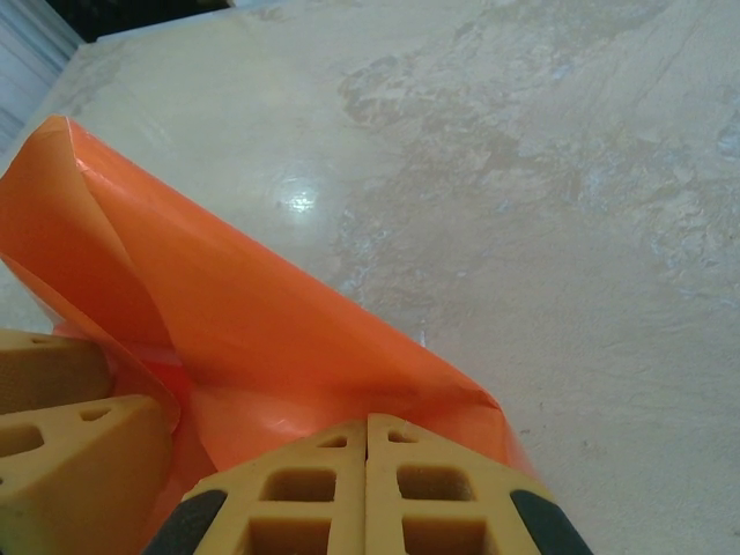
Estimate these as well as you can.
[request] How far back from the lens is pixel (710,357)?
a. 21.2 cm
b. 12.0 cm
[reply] a.
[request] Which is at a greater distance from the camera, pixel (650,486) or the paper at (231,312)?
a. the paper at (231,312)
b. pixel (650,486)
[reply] b.
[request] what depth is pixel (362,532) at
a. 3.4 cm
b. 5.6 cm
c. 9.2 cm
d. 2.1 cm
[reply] b.
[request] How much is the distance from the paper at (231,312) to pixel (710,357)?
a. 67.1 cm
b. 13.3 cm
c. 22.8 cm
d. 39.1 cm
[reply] c.
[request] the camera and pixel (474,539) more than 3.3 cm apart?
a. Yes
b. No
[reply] a.
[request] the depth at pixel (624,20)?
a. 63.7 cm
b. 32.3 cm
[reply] b.
